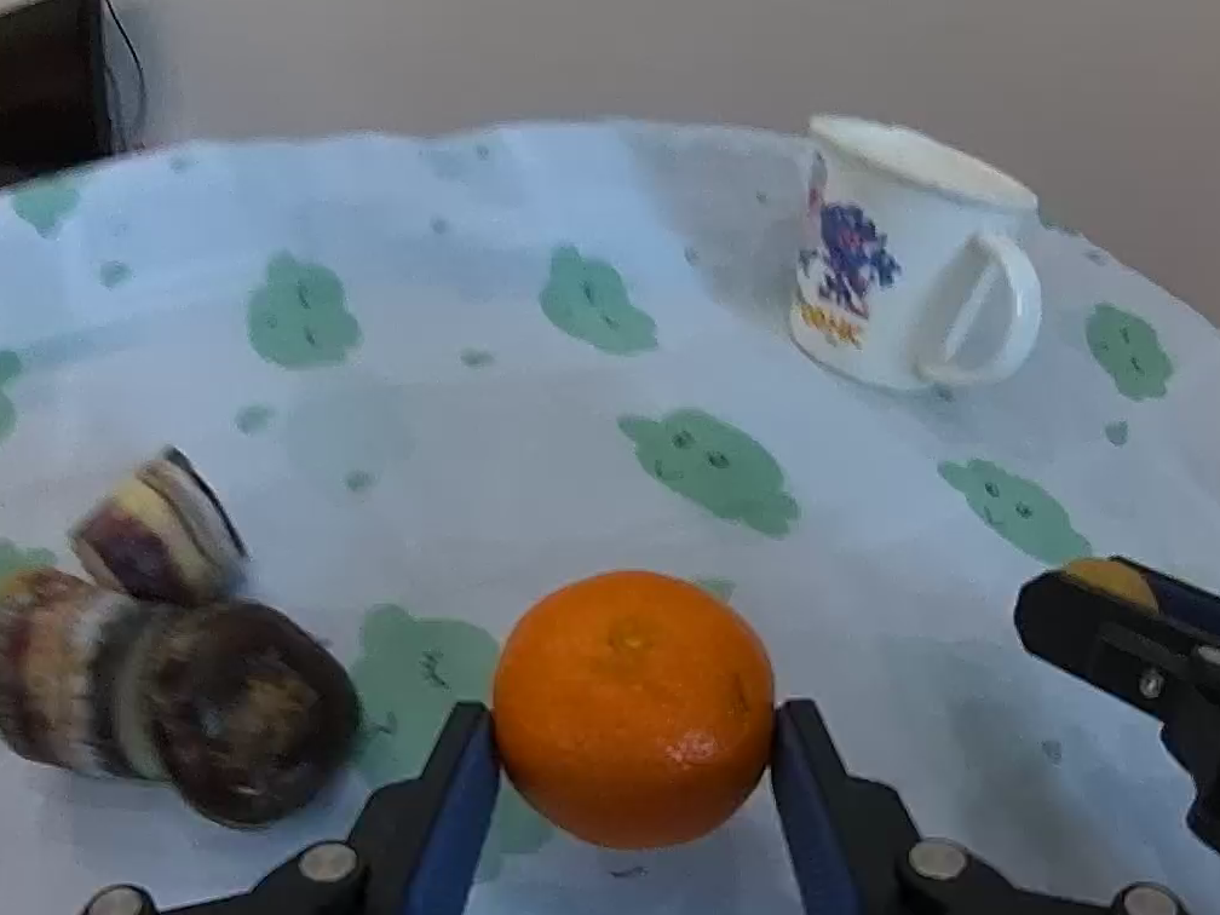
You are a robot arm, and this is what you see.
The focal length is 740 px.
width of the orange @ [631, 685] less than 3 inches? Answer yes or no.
yes
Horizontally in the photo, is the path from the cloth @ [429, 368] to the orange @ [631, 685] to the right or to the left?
right
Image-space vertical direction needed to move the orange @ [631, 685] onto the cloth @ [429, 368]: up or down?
up
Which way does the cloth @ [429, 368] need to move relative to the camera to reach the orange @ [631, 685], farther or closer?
closer
